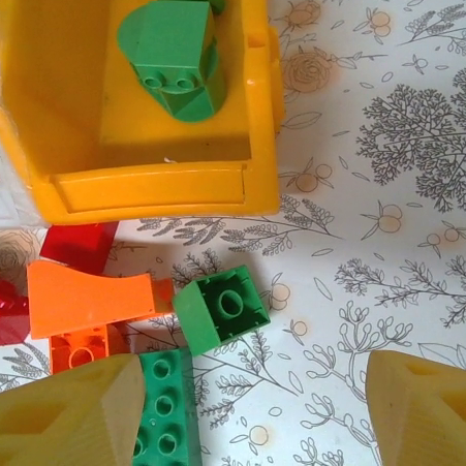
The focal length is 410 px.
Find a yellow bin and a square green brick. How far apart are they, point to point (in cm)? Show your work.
Yellow bin: at (96, 150), depth ≈ 23.7 cm
Square green brick: at (218, 308), depth ≈ 18.9 cm
Difference in the image plane ≈ 11.2 cm
Depth difference = 23.7 - 18.9 = 4.8 cm
Distance = sqrt(difference in the image plane^2 + depth difference^2) = sqrt(11.2^2 + 4.8^2) = 12.2 cm
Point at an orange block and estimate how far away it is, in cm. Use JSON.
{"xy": [71, 301], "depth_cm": 19.2}
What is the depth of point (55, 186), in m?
0.191
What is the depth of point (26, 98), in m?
0.180
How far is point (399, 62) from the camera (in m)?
0.226
